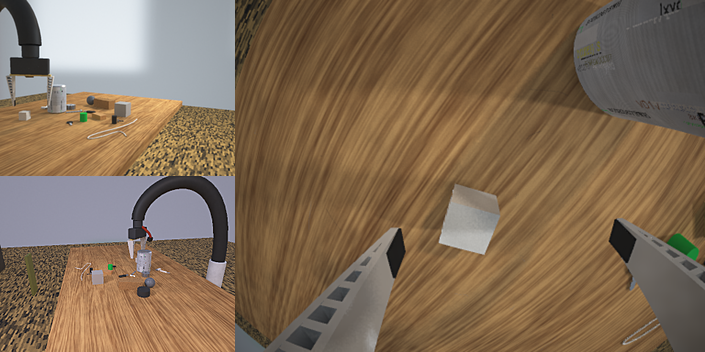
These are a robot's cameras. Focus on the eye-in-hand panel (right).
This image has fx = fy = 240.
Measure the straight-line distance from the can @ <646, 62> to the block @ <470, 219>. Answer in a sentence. That's roughly 111 millimeters.
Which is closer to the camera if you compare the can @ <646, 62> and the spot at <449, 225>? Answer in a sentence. I'd say the can @ <646, 62>.
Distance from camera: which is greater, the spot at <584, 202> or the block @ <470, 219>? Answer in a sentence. The farther one is the spot at <584, 202>.
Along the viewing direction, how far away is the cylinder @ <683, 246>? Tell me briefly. Maybe 146 millimeters.
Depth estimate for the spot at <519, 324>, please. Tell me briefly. About 194 millimeters.
